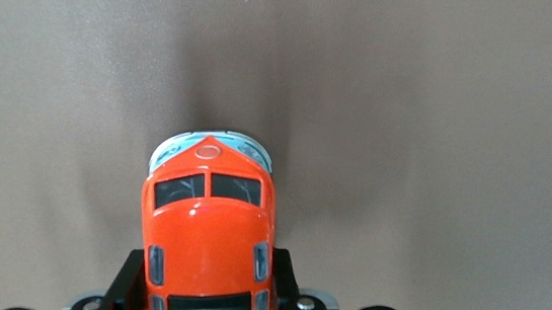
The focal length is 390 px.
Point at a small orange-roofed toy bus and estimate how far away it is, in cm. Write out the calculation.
Location: (208, 191)
Edge pixels: (143, 246), (272, 244)
Size in pixels = √((272 - 143)² + (246 - 244)²) = 129 px
Actual size ≈ 4.3 cm
Depth = focal length · actual size / size in pixels = 390 · 4.3 / 129 = 13.0 cm
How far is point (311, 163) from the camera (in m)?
0.179
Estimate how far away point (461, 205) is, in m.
0.189
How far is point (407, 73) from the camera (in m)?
0.172
